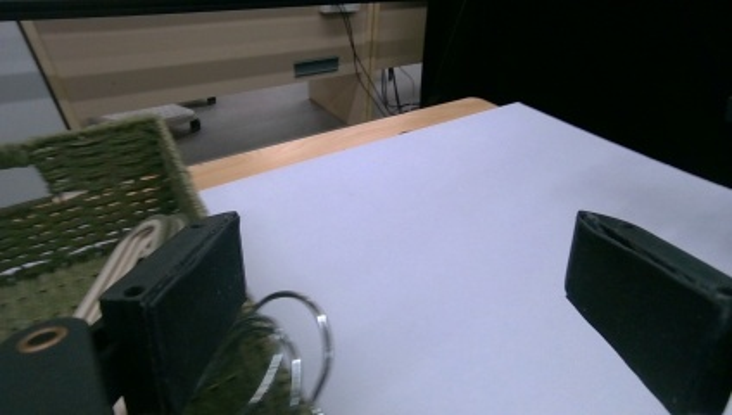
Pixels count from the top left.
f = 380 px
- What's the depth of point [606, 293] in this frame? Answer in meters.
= 0.082
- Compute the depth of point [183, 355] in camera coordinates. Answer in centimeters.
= 6.8
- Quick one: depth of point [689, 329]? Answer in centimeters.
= 6.3
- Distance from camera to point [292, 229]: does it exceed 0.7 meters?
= No.
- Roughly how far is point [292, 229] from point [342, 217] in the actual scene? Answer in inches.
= 2.2
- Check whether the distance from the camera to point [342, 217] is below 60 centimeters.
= Yes.
